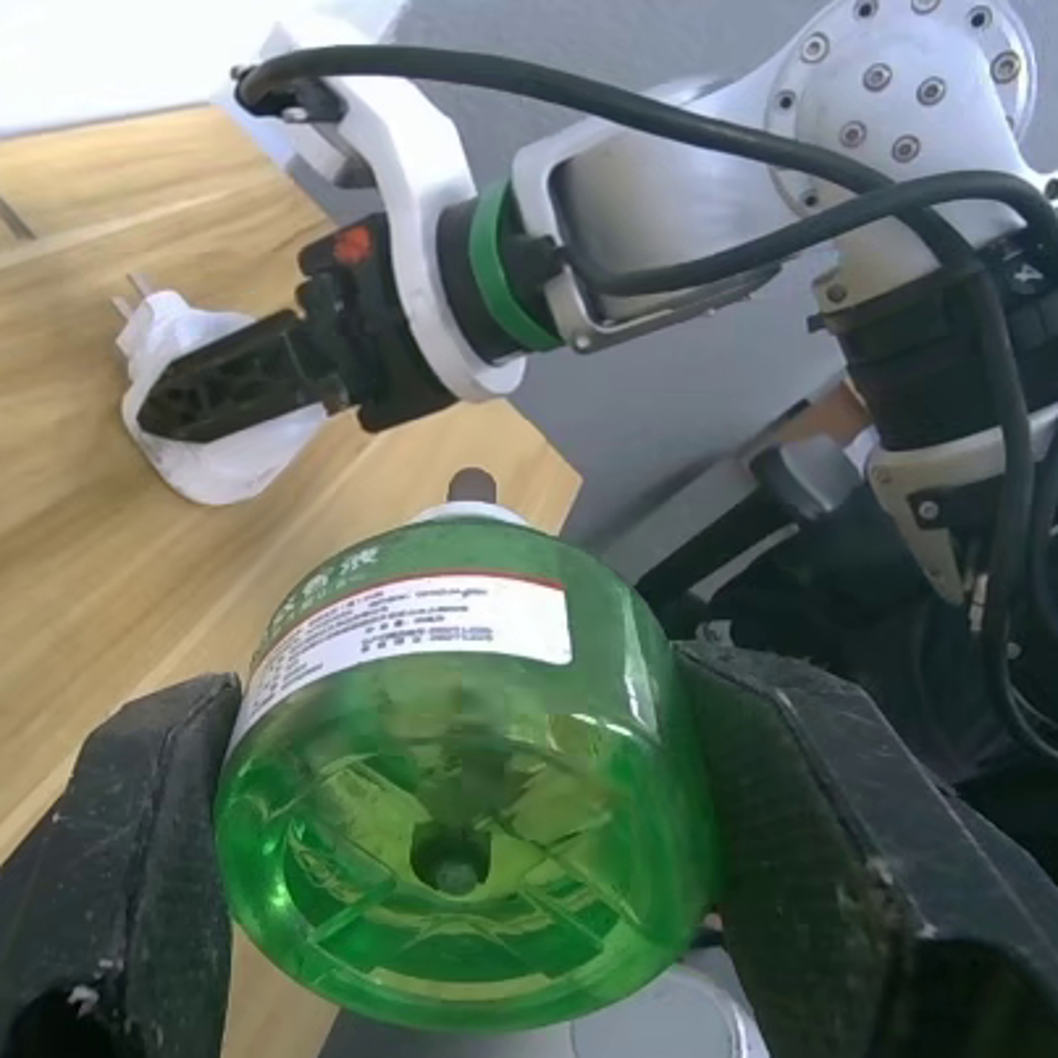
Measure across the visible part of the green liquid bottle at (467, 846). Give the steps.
Actual span: about 4.7 cm
Endpoints: (399, 529), (507, 1030)
Apparent span = sqrt((507 - 399)^2 + (1030 - 529)^2) = 513 px
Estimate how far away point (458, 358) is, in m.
0.28
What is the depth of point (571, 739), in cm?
7.8
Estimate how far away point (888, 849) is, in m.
0.06
